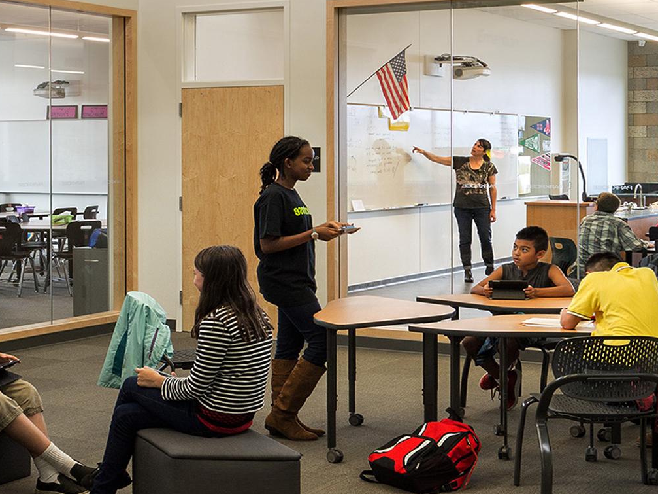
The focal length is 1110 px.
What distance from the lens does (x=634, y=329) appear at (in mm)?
4882

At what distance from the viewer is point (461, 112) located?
9.01 metres

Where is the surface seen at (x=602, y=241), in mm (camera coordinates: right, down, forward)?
(2022, -44, 8283)

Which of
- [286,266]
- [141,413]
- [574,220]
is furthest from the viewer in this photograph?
[574,220]

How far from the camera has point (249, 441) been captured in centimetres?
431

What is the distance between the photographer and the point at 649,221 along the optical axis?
8.36 m

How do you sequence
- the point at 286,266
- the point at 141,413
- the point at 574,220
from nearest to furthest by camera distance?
the point at 141,413 → the point at 286,266 → the point at 574,220

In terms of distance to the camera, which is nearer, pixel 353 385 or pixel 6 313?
pixel 353 385

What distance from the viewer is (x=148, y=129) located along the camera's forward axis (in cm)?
1002

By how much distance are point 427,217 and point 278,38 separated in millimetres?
2018

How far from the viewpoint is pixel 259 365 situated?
436 cm

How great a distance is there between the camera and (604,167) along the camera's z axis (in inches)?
332

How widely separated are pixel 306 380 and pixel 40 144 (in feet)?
13.9

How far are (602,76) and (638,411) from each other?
3.97 meters

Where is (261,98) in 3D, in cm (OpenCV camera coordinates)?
(-58, -128, 954)

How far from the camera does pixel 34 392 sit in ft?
17.4

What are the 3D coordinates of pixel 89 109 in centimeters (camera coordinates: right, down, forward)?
(-209, -120, 964)

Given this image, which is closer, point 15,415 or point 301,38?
point 15,415

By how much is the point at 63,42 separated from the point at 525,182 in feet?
13.3

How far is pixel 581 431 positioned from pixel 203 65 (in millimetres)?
5105

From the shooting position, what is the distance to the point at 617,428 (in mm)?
6018

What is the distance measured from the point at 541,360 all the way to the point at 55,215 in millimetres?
4202

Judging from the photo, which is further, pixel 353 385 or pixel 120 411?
pixel 353 385
